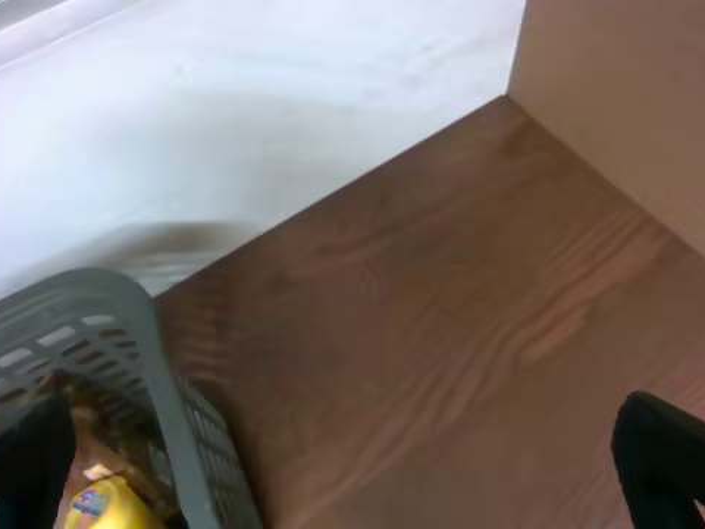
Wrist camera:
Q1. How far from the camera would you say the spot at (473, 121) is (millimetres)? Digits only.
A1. 741

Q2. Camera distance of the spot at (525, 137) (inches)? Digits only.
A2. 28

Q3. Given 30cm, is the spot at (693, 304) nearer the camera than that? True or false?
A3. false

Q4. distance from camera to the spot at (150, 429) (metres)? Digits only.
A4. 0.51

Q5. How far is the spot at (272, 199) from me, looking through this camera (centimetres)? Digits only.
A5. 65

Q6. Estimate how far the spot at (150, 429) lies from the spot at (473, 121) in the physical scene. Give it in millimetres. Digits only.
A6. 616

